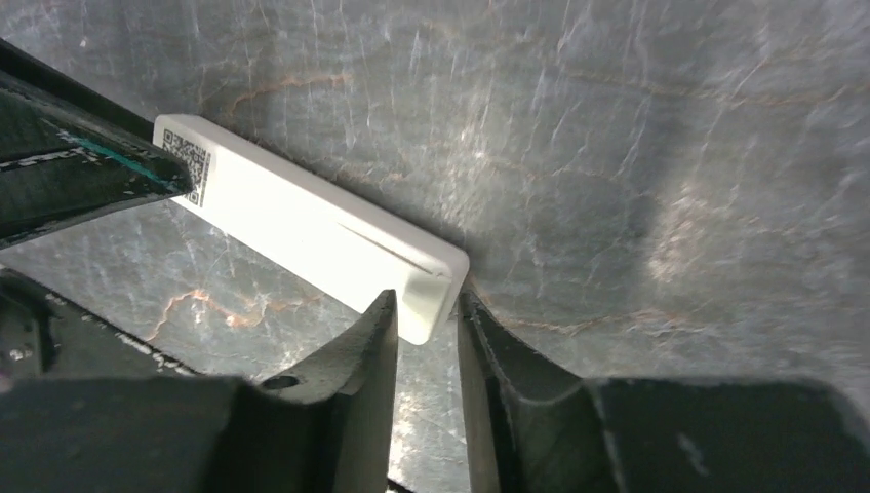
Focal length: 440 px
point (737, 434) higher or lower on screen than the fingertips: lower
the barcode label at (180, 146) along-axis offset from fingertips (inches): 3
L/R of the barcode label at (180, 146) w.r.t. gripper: left
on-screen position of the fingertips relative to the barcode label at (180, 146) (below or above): below
